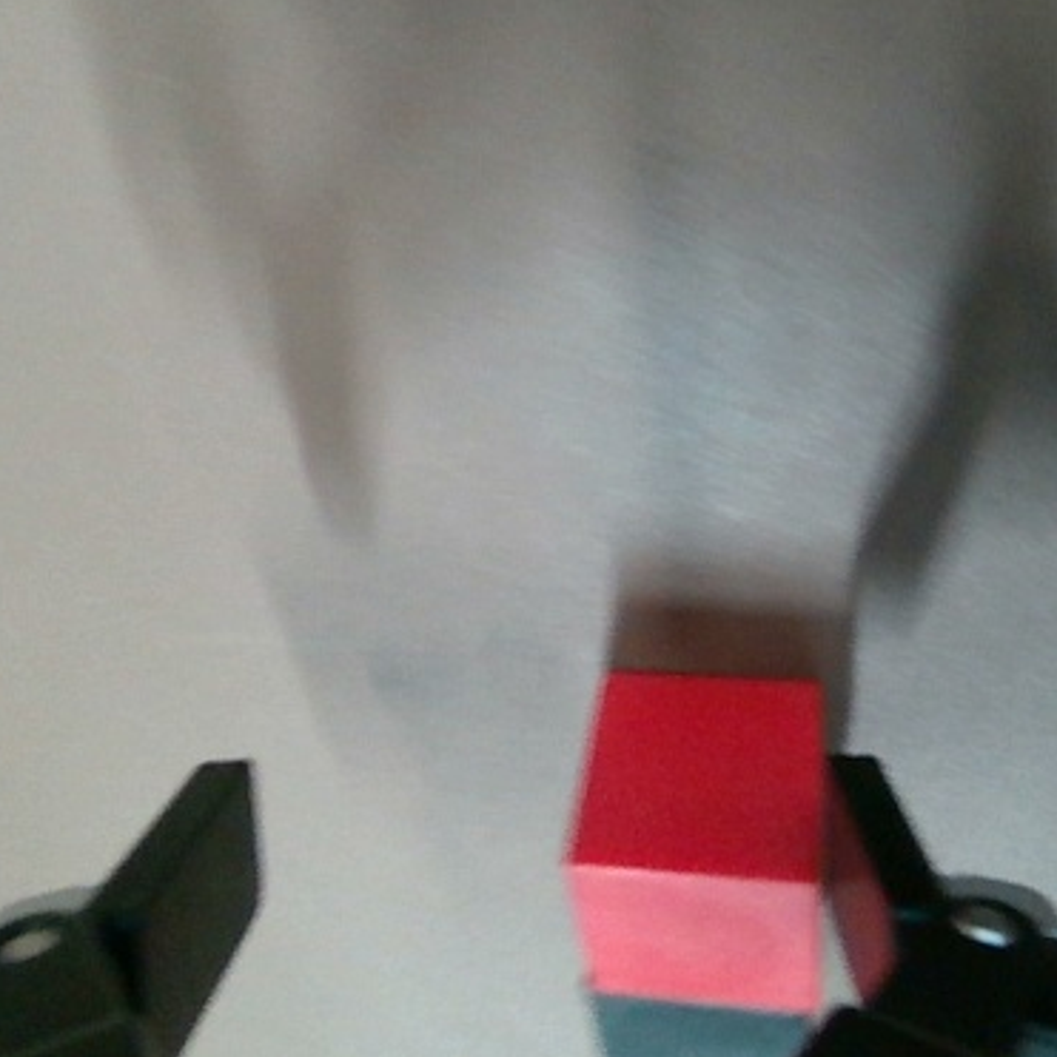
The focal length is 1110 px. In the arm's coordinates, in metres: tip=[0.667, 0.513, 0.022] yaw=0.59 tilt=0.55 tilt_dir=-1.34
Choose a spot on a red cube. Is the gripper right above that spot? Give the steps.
Red cube: pixel (699, 839)
Going straight down, the gripper lands at: (581, 647)
Gap right in the picture: about 0.025 m
Gap up in the picture: about 0.006 m (measured in the arm's xy plane; from this camera angle, the point appears below the landing spot)
Picture right, in the arm's axes = (cos(yaw), sin(yaw)) = (cos(0.59), sin(0.59)) = (0.831, 0.556)
Picture up, in the arm's axes = (-sin(yaw), cos(yaw)) = (-0.556, 0.831)
Move = gap right * picture right + gap up * picture up = 0.025 * (0.831, 0.556) + 0.006 * (-0.556, 0.831) = (0.017, 0.019) m
Goal = tip + move = (0.667, 0.513) + (0.017, 0.019) = (0.684, 0.532) m
Length of the move = sqrt(0.017^2 + 0.019^2) = 0.025 m
Lined up (within 0.02 m)? 0.025 >= 0.02, so no
